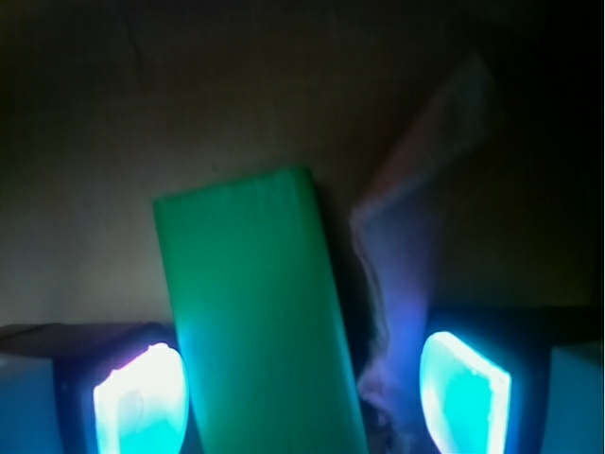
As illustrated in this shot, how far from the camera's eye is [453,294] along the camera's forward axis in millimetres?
91
